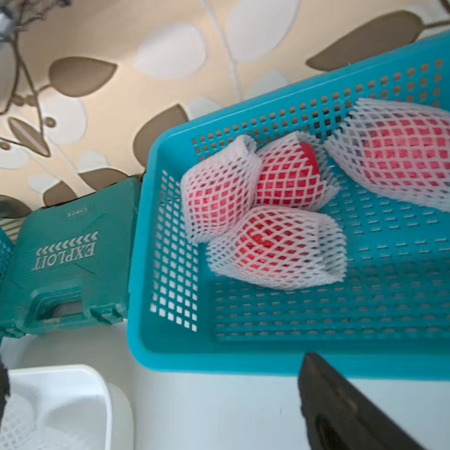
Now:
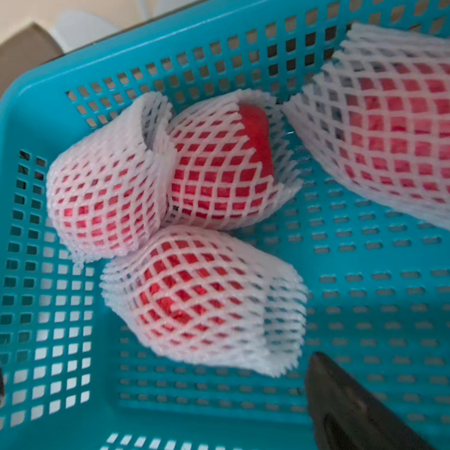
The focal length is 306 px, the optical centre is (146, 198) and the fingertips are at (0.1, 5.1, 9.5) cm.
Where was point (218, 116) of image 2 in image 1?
[285, 143]
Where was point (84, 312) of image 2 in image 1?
[193, 275]
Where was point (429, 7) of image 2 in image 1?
[402, 90]
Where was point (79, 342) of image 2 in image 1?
[190, 293]
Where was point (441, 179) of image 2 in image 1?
[417, 169]
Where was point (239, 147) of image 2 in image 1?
[298, 158]
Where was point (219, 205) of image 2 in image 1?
[287, 193]
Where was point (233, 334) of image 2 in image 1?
[301, 259]
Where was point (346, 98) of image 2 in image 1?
[359, 133]
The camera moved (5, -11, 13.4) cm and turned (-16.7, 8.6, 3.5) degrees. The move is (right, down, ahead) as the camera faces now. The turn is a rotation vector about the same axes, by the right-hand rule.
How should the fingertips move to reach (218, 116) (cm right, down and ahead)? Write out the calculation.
In image 1: (285, 143)
Lens distortion: small
Corrected for the turn = (285, 143) rotated by (16.7, -8.6, -3.5) degrees = (237, 41)
Disparity in y = 41 − 116 = -75 px
Pixels from centre = 41 − 198 = -157 px
Depth = (focal length × move down − pixels from centre × move ahead) / disparity = (306 × (-11) − (-157) × 13.4) / (-75) = (-3366 − (-2103.8)) / (-75) = -1262.2 / (-75) = 16.8 cm
Right of the camera ≈ 3.9 cm
Down from the camera ≈ -4.2 cm
Offset = (right, down, depth) − fingertips = (3.9, -4.2, 16.8) − (0.1, 5.1, 9.5) = (3.8, -9.3, 7.3) cm
Would closing now pinch that exact spot? no
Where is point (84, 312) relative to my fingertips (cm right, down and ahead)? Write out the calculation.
In image 1: (193, 275)
Lens distortion: small
Corrected for the turn = (193, 275) rotated by (16.7, -8.6, -3.5) degrees = (147, 182)
Disparity in y = 182 − 312 = -130 px
Pixels from centre = 182 − 198 = -16 px
Depth = (focal length × move down − pixels from centre × move ahead) / disparity = (306 × (-11) − (-16) × 13.4) / (-130) = (-3366 − (-214.4)) / (-130) = -3151.6 / (-130) = 24.2 cm
Right of the camera ≈ -5.0 cm
Down from the camera ≈ 8.4 cm
Offset = (right, down, depth) − fingertips = (-5.0, 8.4, 24.2) − (0.1, 5.1, 9.5) = (-5.1, 3.3, 14.7) cm
Would closing now pinch that exact spot? no
